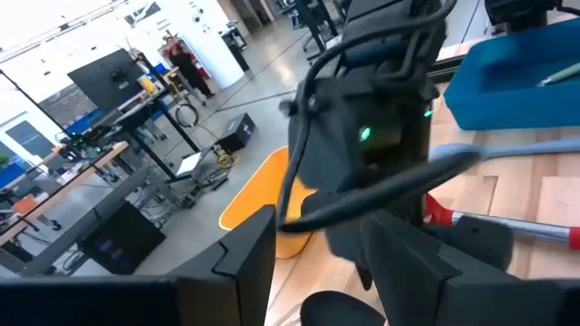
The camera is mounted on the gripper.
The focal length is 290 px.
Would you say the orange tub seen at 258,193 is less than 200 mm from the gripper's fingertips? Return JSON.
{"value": false}

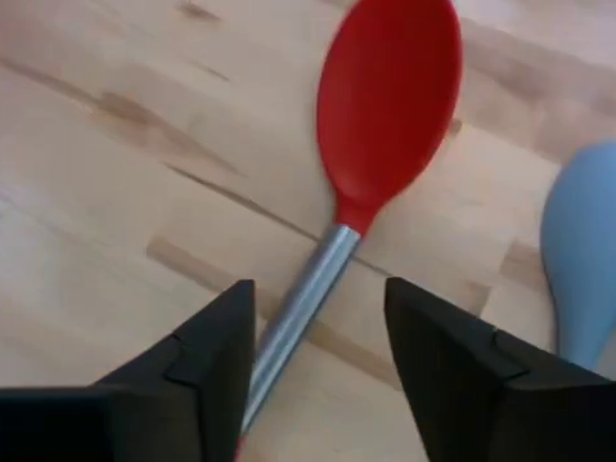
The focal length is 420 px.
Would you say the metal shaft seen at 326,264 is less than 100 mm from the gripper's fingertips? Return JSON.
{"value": true}

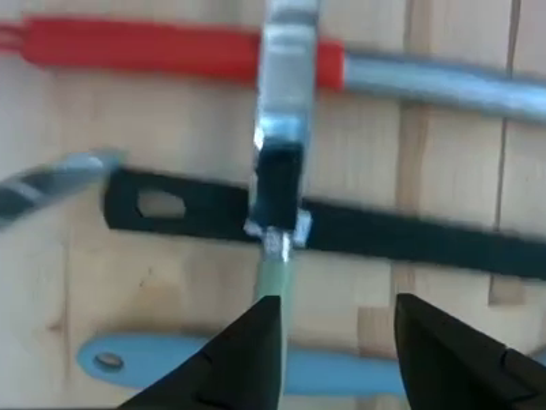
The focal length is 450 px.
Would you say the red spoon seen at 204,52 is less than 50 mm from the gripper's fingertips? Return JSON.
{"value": false}

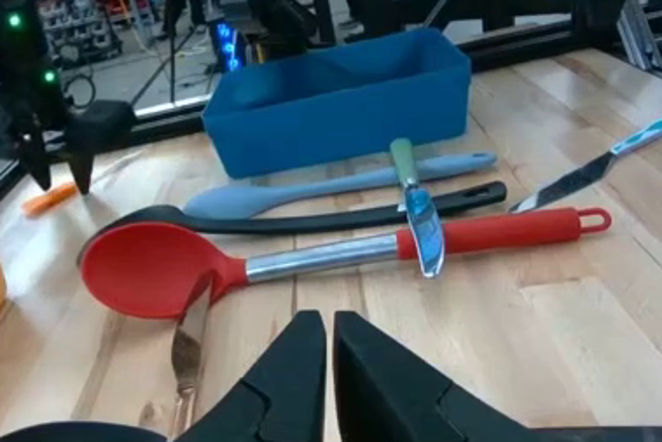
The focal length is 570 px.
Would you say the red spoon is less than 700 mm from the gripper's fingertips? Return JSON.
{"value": true}

